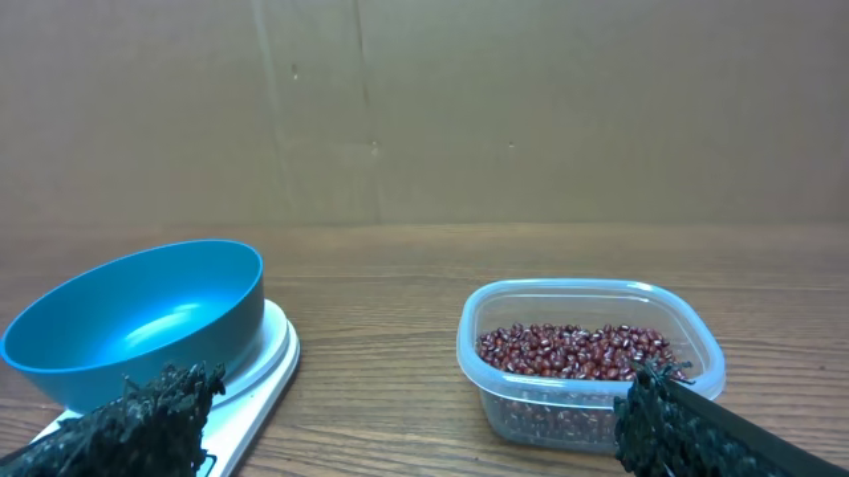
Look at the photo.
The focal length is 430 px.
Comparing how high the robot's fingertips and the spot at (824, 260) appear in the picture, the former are lower.
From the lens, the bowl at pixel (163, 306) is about 38.3 centimeters away.
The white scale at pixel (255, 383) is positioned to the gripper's left.
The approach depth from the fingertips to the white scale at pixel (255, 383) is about 17.8 centimeters.
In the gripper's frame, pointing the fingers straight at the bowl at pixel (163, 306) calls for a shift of 23.2 centimeters to the left and 14.6 centimeters down.
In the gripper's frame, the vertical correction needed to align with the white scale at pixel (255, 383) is 16.7 centimeters down.
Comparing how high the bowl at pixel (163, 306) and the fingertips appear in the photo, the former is higher.
